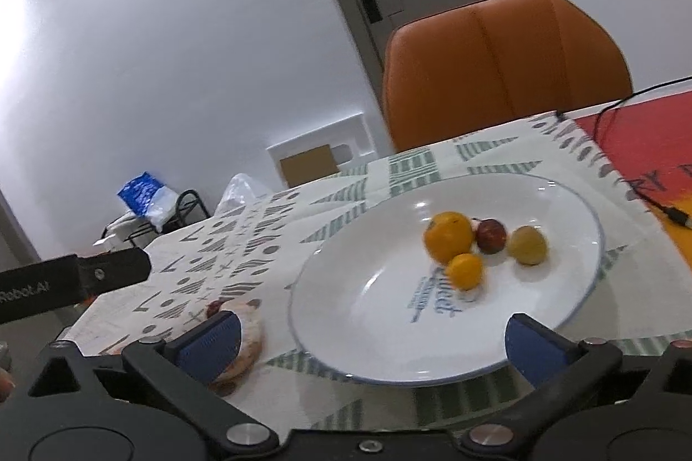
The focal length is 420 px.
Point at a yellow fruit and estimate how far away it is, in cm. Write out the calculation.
Position in the image: (449, 231)
Opposite edges: (426, 248), (470, 222)
Span in the image = √((470 − 426)² + (248 − 222)²) = 51 px
Physical span ≈ 3.7 cm
Distance from the camera = focal length × physical span / span in the image = 420 × 3.7 / 51 = 30.5 cm
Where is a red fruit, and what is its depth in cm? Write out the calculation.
Position in the image: (490, 233)
Opposite edges: (491, 219), (491, 254)
Span in the image = 254 − 219 = 35 px
Physical span ≈ 2.5 cm
Distance from the camera = focal length × physical span / span in the image = 420 × 2.5 / 35 = 30.0 cm
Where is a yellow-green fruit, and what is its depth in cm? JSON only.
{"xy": [526, 243], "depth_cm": 26.1}
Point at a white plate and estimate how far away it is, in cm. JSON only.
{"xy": [373, 306], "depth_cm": 29.5}
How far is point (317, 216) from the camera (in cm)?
47.5
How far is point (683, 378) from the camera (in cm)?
6.6
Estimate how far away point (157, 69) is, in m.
1.703
